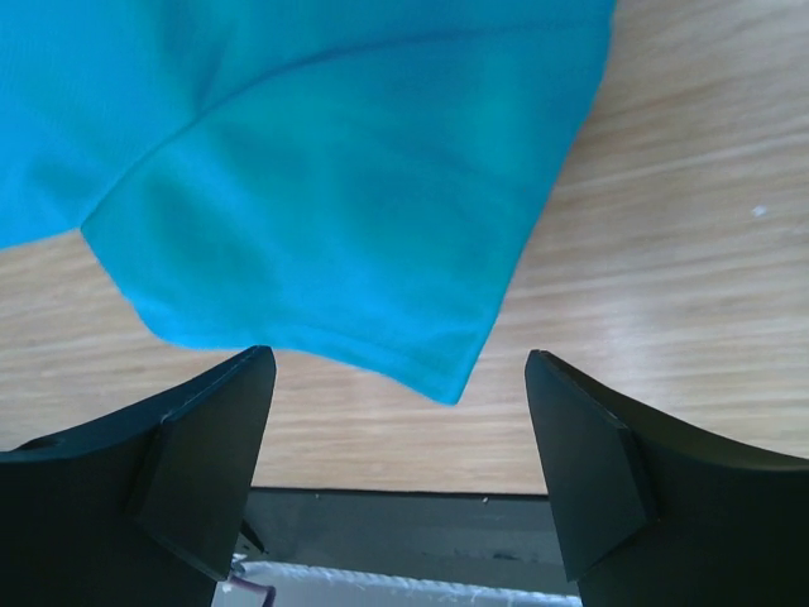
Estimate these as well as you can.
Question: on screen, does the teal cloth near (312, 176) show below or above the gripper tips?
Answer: above

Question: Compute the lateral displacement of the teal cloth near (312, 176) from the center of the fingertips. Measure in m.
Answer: left by 0.027 meters

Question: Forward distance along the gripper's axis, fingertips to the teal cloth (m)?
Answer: roughly 0.047 meters

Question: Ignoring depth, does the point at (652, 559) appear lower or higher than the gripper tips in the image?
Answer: lower

